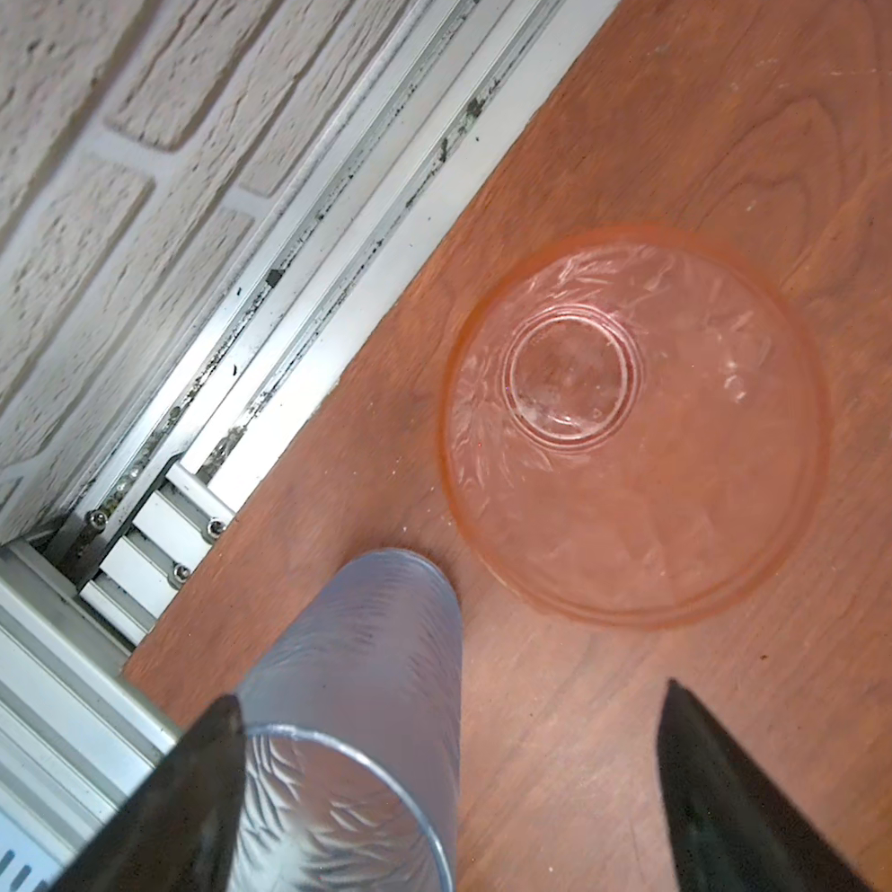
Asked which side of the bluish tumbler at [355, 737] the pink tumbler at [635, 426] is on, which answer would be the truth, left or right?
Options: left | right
right

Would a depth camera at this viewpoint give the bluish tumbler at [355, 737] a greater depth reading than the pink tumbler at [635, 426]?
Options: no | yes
no

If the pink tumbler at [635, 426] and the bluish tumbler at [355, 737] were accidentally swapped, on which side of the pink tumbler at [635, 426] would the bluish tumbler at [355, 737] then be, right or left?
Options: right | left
right

